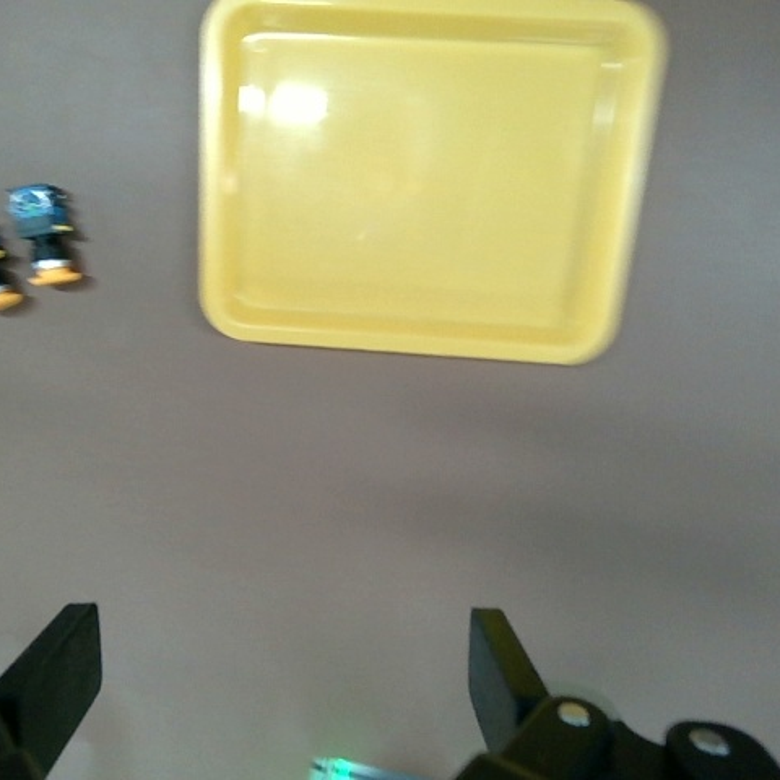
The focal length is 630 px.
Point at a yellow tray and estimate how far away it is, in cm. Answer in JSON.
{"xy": [423, 166], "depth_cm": 50.1}
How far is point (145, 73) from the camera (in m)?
0.500
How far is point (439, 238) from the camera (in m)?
0.515
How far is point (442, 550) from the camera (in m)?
0.586
